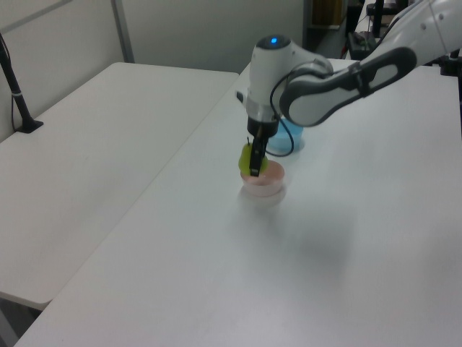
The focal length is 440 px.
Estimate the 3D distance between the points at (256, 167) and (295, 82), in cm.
26.6
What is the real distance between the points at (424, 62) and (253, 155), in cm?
40.7
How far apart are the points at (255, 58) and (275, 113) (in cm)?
13.5
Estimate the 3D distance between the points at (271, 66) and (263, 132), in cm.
17.5
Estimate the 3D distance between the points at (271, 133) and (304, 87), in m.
0.20
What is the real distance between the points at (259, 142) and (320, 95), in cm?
24.4
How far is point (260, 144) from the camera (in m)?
1.04
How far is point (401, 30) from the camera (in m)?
0.78
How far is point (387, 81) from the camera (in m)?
0.80
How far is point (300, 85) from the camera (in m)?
0.84
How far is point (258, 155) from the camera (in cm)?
102.3
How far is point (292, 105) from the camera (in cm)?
84.4
